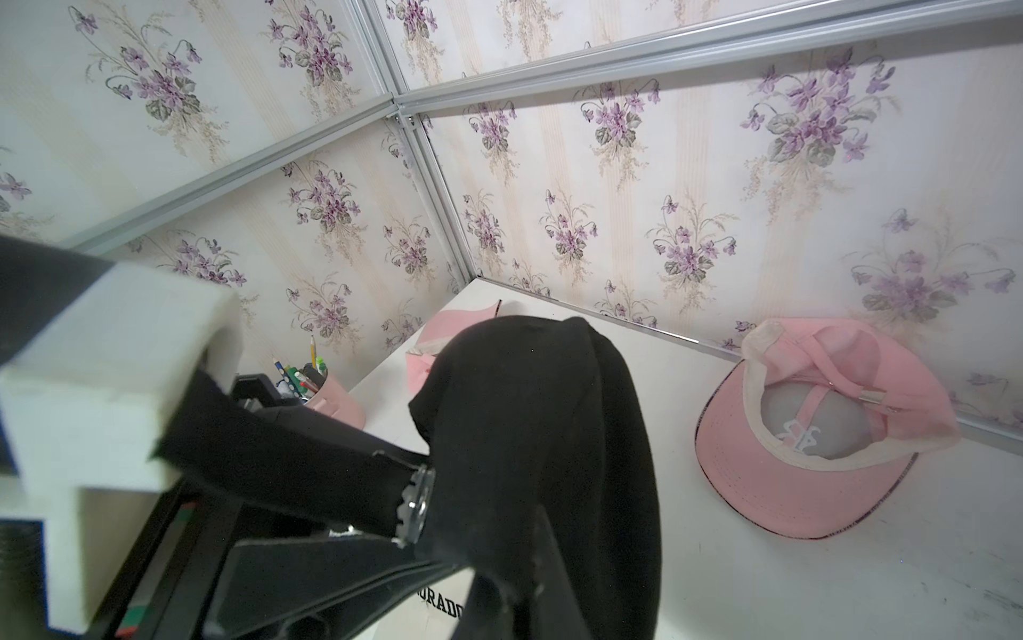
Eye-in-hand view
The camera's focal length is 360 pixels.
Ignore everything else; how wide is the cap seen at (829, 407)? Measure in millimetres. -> 266
